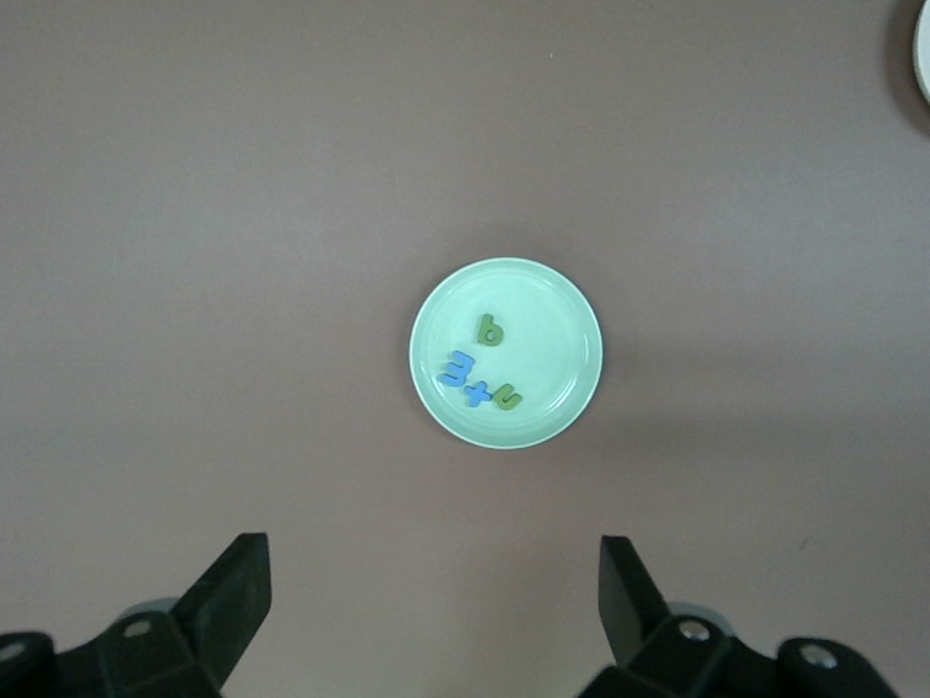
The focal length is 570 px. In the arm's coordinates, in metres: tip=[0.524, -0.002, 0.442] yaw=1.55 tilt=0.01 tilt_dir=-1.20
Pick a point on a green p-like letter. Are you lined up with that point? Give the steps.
Green p-like letter: pixel (488, 333)
Going straight down, the gripper lands at: (465, 375)
Offset right in the picture ~ 0.026 m
Offset up in the picture ~ 0.044 m
Picture right, in the arm's axes = (cos(yaw), sin(yaw)) = (cos(1.55), sin(1.55)) = (0.021, 1.000)
Picture up, in the arm's axes = (-sin(yaw), cos(yaw)) = (-1.000, 0.021)
Move = offset right * picture right + offset up * picture up = 0.026 * (0.021, 1.000) + 0.044 * (-1.000, 0.021) = (-0.043, 0.027) m
Goal = tip + move = (0.524, -0.002) + (-0.043, 0.027) = (0.481, 0.025) m
Length of the move = sqrt((-0.043)**2 + 0.027**2) = 0.051 m
Lined up (within 0.02 m)? 0.051 >= 0.02, so no
